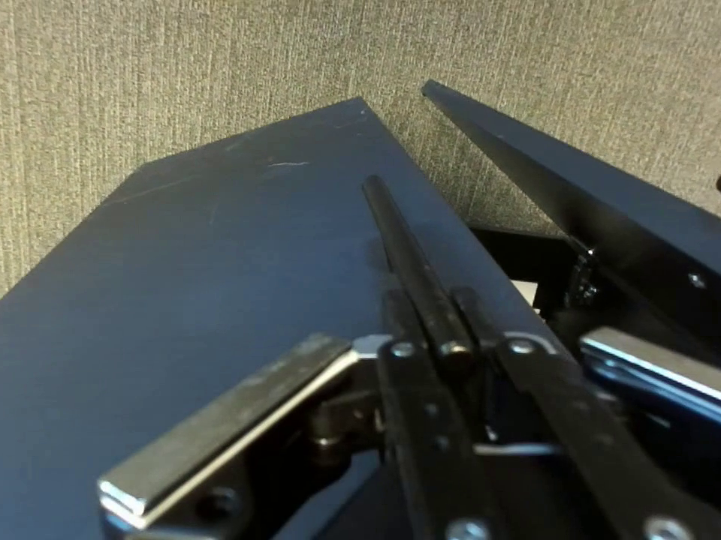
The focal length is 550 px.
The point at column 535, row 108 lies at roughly 84.8cm from the camera.
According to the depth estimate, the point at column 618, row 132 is 87.2cm from the camera.
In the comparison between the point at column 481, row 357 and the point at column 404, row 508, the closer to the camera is the point at column 404, row 508.
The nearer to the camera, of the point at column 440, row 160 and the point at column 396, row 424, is the point at column 396, row 424.
